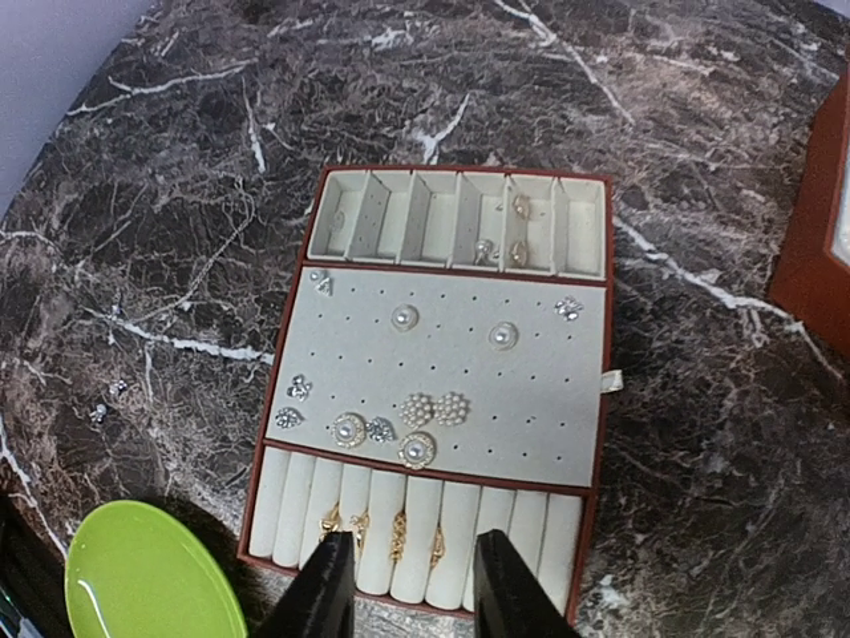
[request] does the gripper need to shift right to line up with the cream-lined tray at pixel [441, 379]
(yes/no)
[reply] yes
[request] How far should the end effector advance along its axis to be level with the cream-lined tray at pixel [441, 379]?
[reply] 0.103 m
